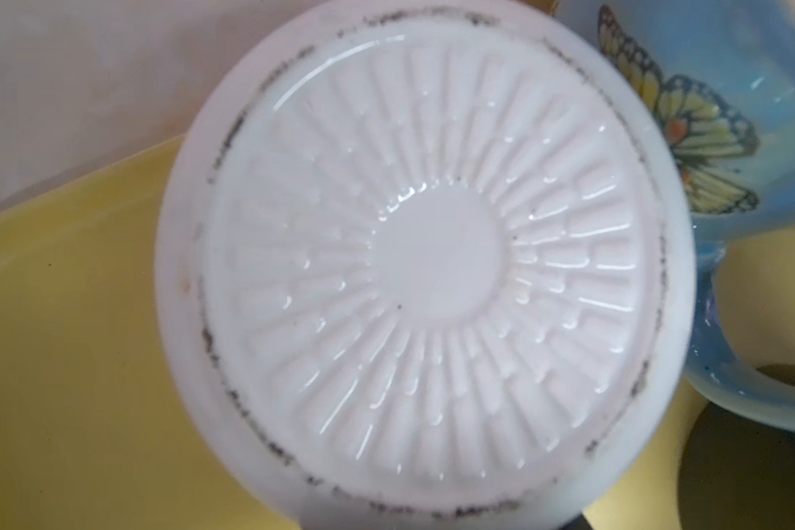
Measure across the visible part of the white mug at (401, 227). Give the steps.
Physical span ≈ 8.6 cm
Edges: (297, 18), (551, 529)
Span in the image = √((551 - 297)² + (529 - 18)²) = 571 px
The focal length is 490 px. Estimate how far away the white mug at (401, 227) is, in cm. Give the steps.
Depth = focal length × physical span / span in the image = 490 × 8.6 / 571 = 7.4 cm
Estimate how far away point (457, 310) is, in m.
0.077
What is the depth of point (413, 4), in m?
0.080
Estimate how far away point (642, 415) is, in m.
0.079
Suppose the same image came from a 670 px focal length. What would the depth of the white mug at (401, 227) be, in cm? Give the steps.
Depth = focal length × physical span / span in the image = 670 × 8.6 / 571 = 10.1 cm
